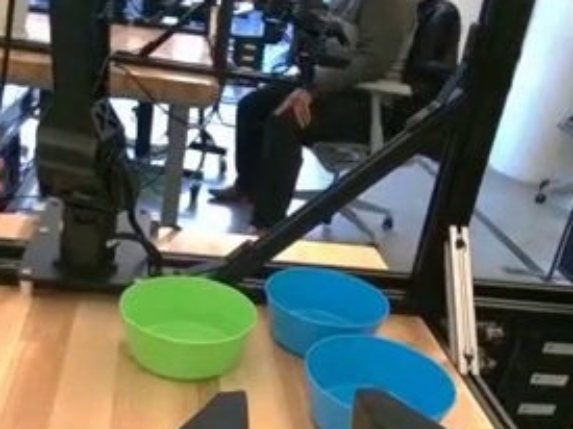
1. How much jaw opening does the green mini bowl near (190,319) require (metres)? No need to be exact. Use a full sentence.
The estimated width of the green mini bowl near (190,319) is 0.11 metres.
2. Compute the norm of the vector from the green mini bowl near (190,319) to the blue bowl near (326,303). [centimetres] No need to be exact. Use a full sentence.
The vector from the green mini bowl near (190,319) to the blue bowl near (326,303) has a length of 14 centimetres.
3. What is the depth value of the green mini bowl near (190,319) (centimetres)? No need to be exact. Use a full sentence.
In camera coordinates, the green mini bowl near (190,319) has a depth of 63 centimetres.
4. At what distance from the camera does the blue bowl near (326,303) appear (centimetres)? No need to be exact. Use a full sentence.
Looking through the camera, the blue bowl near (326,303) is about 68 centimetres away.
